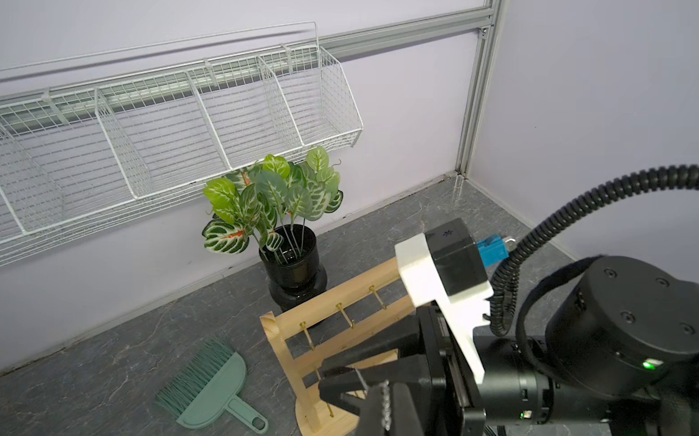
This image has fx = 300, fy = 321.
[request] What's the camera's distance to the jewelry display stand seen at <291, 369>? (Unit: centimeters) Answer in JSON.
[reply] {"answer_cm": 33}
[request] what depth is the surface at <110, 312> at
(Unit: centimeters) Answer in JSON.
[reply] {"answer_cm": 65}
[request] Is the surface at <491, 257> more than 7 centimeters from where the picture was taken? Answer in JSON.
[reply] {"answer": true}
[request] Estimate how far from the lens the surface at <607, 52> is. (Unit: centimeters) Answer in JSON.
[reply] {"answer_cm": 54}
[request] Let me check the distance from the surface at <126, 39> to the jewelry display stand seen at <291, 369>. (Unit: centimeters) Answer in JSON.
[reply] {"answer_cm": 48}
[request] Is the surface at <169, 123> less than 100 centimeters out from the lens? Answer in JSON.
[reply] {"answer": true}
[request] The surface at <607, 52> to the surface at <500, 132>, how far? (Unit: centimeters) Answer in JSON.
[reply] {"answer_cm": 29}
